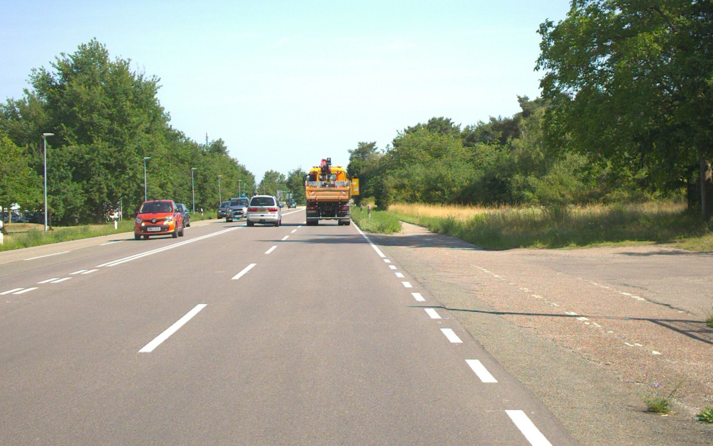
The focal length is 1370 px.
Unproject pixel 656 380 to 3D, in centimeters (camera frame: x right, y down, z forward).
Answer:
(262, 137, 1197)

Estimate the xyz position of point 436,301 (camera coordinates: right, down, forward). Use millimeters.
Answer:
(1171, 1139, 19939)

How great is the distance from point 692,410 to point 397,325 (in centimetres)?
614

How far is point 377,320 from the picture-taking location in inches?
656

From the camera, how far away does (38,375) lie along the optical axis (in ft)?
38.3

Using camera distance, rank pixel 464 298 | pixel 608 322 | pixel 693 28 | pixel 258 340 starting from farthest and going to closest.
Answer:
pixel 693 28, pixel 464 298, pixel 608 322, pixel 258 340

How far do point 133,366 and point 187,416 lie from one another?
278 centimetres

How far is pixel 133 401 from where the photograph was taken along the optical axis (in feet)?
33.3

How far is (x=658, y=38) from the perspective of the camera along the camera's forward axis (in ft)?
135

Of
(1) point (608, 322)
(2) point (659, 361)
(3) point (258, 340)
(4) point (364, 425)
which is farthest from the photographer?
(1) point (608, 322)

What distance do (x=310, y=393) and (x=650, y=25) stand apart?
115ft

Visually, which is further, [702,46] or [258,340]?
[702,46]

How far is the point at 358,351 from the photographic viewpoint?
13480 mm

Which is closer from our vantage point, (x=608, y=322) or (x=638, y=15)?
(x=608, y=322)

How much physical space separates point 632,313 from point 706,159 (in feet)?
85.5

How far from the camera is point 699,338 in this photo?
15.8m

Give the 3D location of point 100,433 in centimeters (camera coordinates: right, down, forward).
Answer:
(-165, 134, 879)

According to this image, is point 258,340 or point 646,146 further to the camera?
point 646,146

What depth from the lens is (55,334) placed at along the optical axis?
15.0 metres

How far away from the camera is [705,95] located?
40.8 m

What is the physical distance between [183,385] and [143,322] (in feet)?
18.2

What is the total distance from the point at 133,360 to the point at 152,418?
3308 millimetres

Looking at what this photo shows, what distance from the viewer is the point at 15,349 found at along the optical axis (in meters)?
13.5
